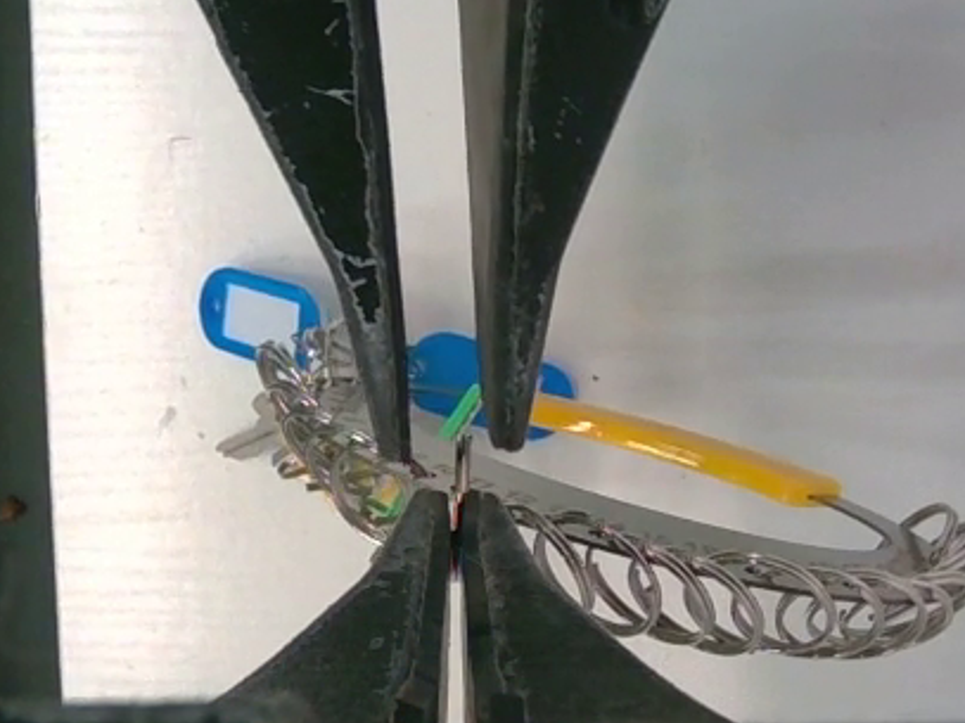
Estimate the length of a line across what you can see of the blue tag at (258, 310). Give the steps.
Real size ≈ 2.2 cm
Opposite edges: (246, 356), (267, 278)
Size in pixels = √((267 - 246)² + (356 - 278)²) = 81 px
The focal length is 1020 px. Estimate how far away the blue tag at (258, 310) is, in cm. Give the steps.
Depth = focal length · real size / size in pixels = 1020 · 2.2 / 81 = 27.7 cm
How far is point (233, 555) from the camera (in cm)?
28.7
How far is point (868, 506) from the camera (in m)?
0.281
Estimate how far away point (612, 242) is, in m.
0.277
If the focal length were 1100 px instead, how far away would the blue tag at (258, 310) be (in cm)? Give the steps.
Depth = focal length · real size / size in pixels = 1100 · 2.2 / 81 = 29.9 cm
